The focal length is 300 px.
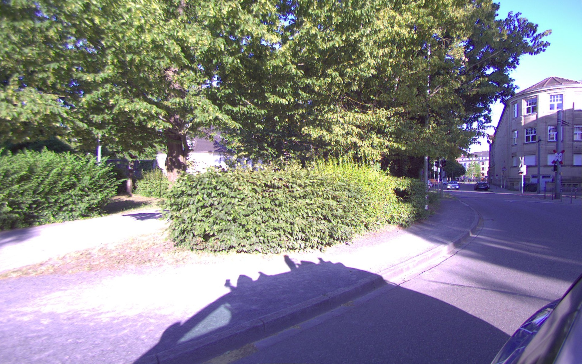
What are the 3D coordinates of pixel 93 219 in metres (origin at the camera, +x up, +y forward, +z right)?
(-1.24, 9.46, -6.10)

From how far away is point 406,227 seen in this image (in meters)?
8.67

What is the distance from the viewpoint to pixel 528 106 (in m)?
49.3

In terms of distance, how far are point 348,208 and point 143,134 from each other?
439 centimetres

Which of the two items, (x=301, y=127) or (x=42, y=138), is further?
(x=301, y=127)

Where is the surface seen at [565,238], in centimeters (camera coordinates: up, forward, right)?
(-152, 791, 731)

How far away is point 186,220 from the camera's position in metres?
5.12

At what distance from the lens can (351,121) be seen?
417 inches

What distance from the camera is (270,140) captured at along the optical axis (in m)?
17.9

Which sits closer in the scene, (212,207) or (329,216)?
(212,207)

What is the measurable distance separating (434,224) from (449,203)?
8.82 metres

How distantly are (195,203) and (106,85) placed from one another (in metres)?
2.07

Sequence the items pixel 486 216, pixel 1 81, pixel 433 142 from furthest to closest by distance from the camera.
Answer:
pixel 486 216, pixel 433 142, pixel 1 81

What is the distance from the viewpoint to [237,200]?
229 inches

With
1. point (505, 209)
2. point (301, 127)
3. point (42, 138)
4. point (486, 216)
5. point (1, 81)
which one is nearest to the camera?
point (1, 81)

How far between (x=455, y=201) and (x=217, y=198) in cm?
1891

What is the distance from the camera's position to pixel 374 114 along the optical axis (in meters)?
8.73

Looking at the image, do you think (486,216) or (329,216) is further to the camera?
(486,216)

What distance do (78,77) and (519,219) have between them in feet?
48.3

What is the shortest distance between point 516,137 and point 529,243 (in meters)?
57.1

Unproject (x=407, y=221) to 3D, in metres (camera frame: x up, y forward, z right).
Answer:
(-1.27, 9.25, 3.70)

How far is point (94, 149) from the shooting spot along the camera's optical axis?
5515mm

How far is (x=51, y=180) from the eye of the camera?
8862 mm
